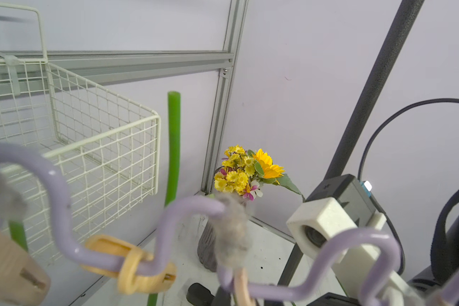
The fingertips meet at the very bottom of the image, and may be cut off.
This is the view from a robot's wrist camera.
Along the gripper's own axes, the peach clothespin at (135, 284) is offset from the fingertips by 35 millimetres left, 24 millimetres up and 13 millimetres back.
